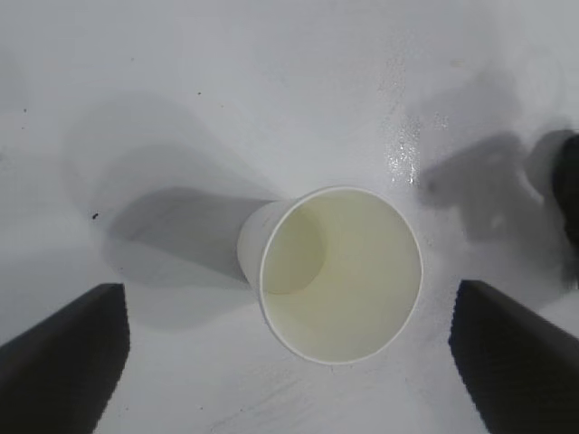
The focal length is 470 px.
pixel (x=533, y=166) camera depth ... 30.6 centimetres
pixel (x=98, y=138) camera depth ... 21.2 centimetres
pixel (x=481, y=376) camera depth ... 10.9 centimetres
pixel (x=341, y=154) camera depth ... 25.7 centimetres
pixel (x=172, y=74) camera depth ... 22.2 centimetres
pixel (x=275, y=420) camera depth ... 25.1 centimetres
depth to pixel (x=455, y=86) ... 28.1 centimetres
